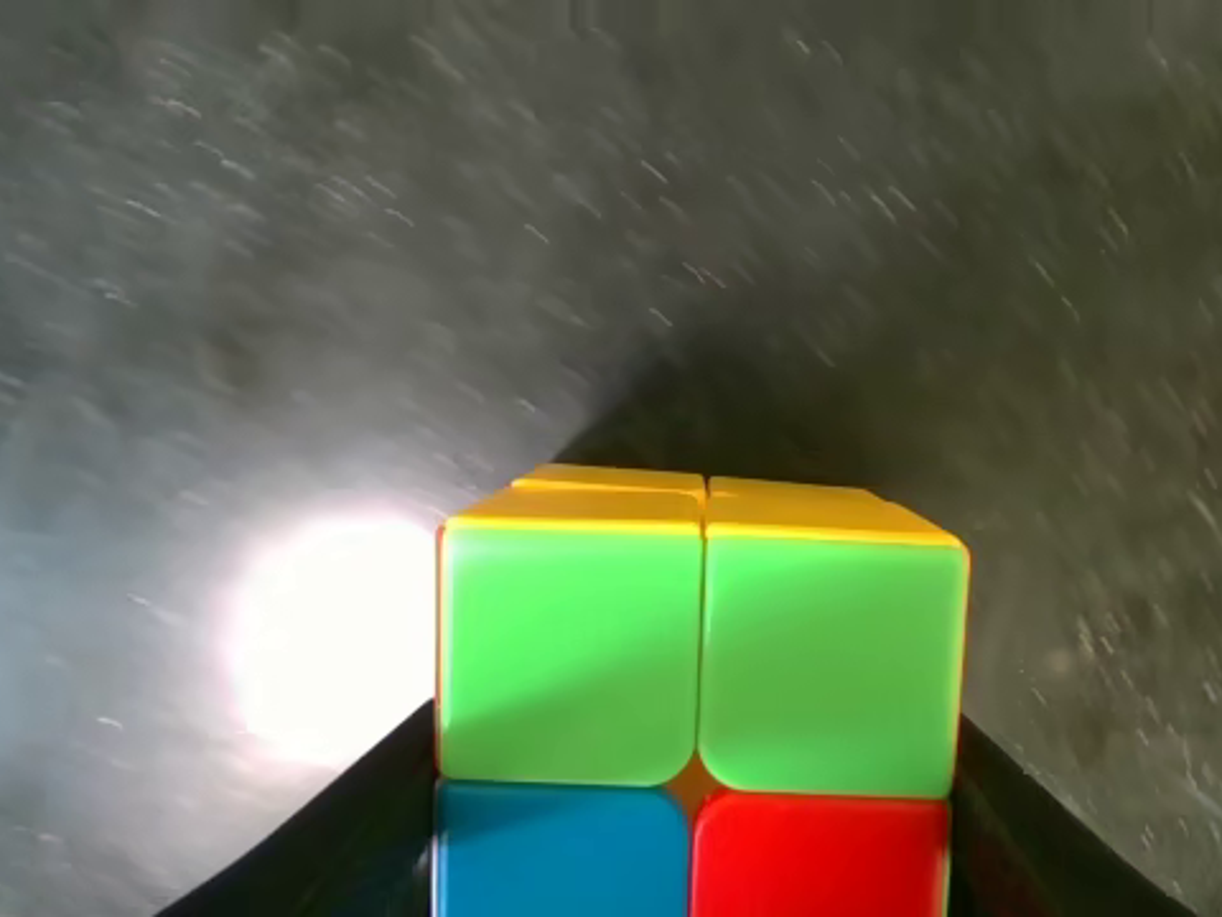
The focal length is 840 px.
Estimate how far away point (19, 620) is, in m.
0.128
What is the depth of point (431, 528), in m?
0.129
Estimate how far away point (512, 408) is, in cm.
12.9
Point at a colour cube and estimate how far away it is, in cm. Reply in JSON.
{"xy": [701, 627], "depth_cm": 7.7}
